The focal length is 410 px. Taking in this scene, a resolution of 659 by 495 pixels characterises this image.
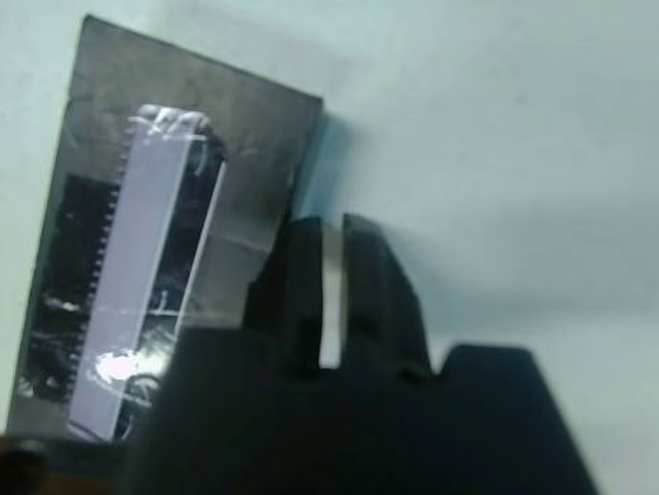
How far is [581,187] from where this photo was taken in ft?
0.358

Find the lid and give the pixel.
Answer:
(171, 238)

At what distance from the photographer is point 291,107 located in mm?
91

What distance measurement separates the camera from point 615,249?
112 millimetres

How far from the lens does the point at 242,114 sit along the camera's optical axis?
0.091 meters

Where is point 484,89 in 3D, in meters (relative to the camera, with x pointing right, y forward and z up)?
(0.040, 0.106, 0.040)

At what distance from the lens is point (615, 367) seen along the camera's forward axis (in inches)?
4.65

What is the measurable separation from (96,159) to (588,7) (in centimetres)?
12.3

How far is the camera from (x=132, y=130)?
9.2 cm

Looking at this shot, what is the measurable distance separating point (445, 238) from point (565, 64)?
0.171 feet

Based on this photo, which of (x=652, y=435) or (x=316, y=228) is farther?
(x=652, y=435)

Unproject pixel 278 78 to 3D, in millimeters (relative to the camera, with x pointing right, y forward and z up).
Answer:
(-13, 107, 43)

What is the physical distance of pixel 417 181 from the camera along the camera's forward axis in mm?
110

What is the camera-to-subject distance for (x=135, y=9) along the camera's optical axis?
10.6cm

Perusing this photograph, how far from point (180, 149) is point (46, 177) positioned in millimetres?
51
